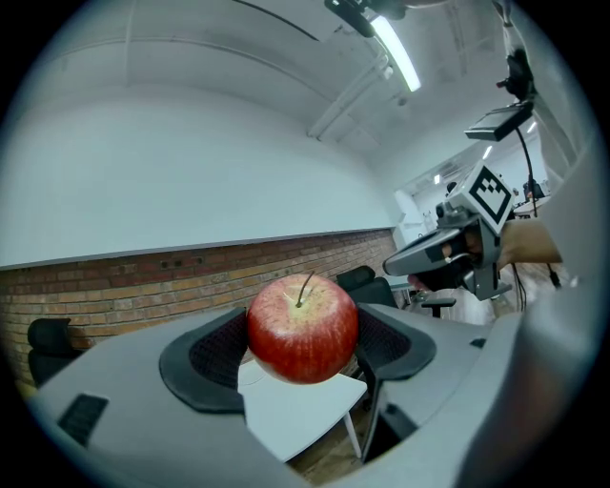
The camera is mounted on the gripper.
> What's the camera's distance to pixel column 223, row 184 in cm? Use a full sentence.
Pixel column 223, row 184 sits 76.3 cm from the camera.
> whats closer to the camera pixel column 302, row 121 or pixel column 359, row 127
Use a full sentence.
Between pixel column 302, row 121 and pixel column 359, row 127, the one closer to the camera is pixel column 302, row 121.
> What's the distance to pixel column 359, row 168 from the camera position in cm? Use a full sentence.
Pixel column 359, row 168 is at a depth of 238.4 cm.
